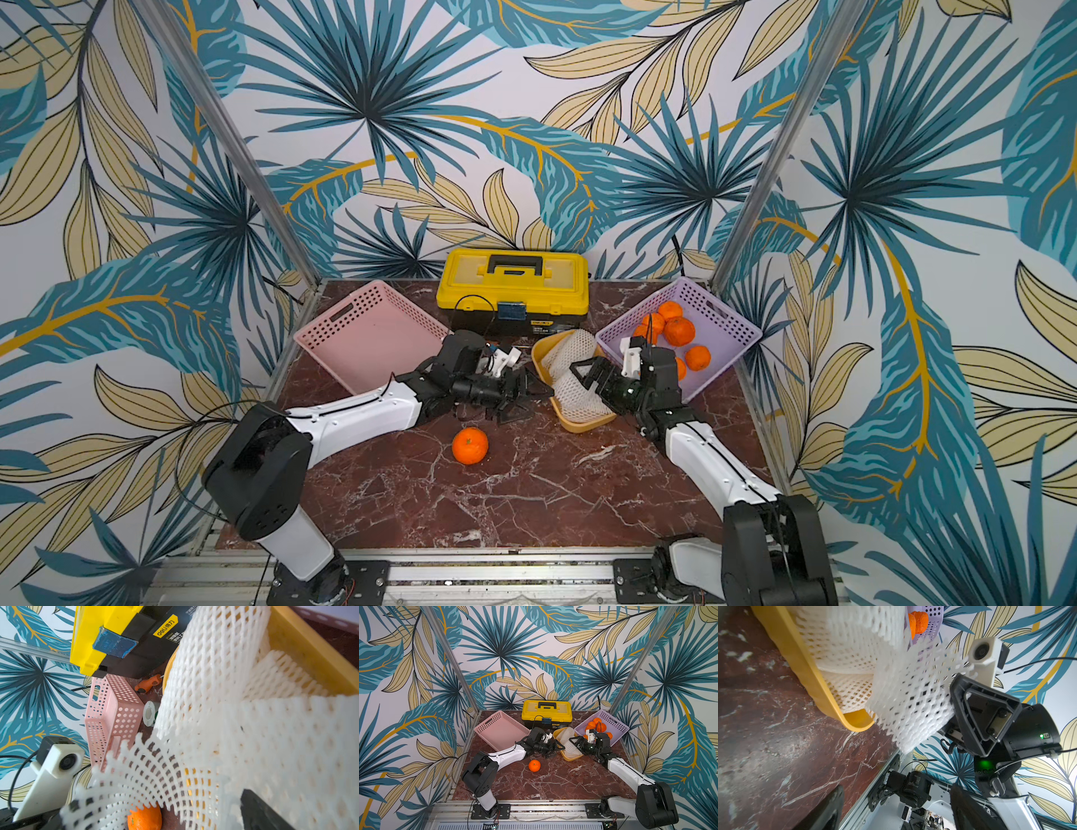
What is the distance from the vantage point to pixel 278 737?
95 mm

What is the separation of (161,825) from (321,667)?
13.58 inches

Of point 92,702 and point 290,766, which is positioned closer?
point 290,766

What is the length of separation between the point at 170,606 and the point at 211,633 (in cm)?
10.0

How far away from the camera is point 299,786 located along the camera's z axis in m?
0.09

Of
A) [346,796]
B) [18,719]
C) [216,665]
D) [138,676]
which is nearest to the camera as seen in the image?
[346,796]

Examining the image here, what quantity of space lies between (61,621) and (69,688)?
0.985ft

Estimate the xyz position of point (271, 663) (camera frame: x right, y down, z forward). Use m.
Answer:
(0.074, -0.041, 0.133)

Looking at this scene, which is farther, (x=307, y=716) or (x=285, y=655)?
(x=285, y=655)

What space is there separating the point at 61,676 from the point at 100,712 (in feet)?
0.89

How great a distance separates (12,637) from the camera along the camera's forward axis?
1.839 ft

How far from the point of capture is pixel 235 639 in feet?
0.41

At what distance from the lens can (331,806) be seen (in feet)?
0.29

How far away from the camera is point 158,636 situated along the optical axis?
0.25m

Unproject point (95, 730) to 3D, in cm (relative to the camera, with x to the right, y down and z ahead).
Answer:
(-33.8, 4.6, 61.7)

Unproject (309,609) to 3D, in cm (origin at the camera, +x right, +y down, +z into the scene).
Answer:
(7.9, -6.2, 10.0)

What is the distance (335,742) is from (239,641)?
8.4 centimetres

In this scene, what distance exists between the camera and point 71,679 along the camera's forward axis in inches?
28.73

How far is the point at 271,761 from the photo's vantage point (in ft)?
0.32

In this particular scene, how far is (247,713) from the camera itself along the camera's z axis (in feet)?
0.33

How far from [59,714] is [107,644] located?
622 mm

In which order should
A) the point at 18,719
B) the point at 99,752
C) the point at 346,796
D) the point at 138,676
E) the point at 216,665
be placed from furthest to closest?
the point at 18,719
the point at 99,752
the point at 138,676
the point at 216,665
the point at 346,796

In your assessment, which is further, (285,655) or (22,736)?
(22,736)
